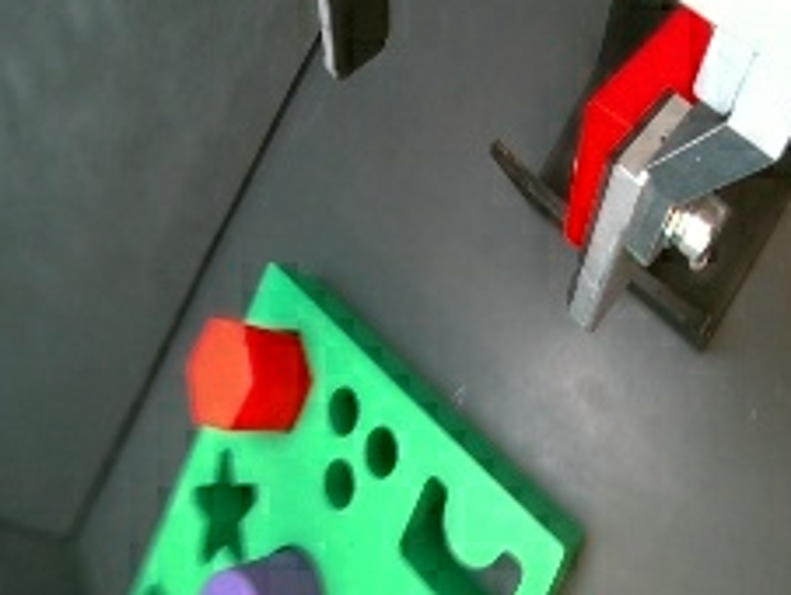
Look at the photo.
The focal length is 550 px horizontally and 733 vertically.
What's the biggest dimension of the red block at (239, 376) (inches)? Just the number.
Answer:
2.7
